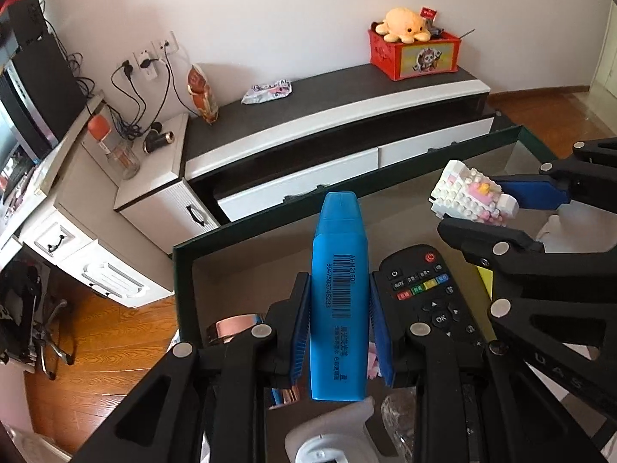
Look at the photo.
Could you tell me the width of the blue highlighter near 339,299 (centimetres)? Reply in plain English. Side to side, the width of the blue highlighter near 339,299 is about 2.4 cm.
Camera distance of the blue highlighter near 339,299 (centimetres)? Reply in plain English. The camera sees the blue highlighter near 339,299 at a depth of 10.2 cm.
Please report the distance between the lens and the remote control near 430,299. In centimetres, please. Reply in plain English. Judging by eye, the remote control near 430,299 is 14.7 cm from the camera.
